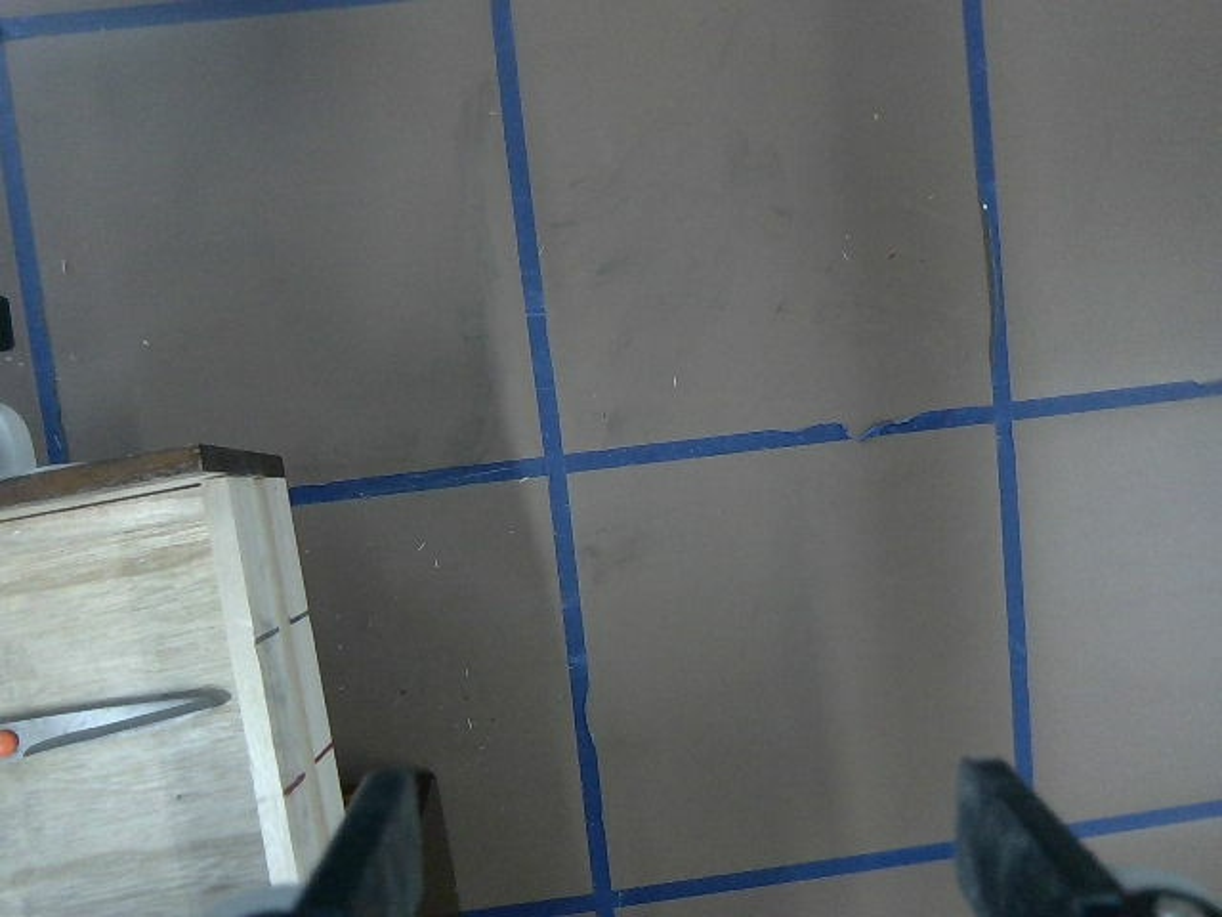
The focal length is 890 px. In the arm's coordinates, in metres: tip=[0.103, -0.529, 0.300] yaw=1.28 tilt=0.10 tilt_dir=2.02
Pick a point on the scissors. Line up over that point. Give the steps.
Scissors: at (44, 730)
Going straight down, the gripper lands at: (600, 551)
Gap right in the picture ≈ -0.218 m
Gap up in the picture ≈ -0.045 m
Picture right, in the arm's axes = (cos(yaw), sin(yaw)) = (cos(1.28), sin(1.28)) = (0.287, 0.958)
Picture up, in the arm's axes = (-sin(yaw), cos(yaw)) = (-0.958, 0.287)
Move = gap right × picture right + gap up × picture up = -0.218 × (0.287, 0.958) + (-0.045) × (-0.958, 0.287) = (-0.019, -0.222) m
Goal = tip + move = (0.103, -0.529) + (-0.019, -0.222) = (0.084, -0.751) m
Length of the move = √((-0.019)² + (-0.222)²) = 0.223 m
Lined up to begin with (within 0.02 m)? 0.223 ≥ 0.02, so no
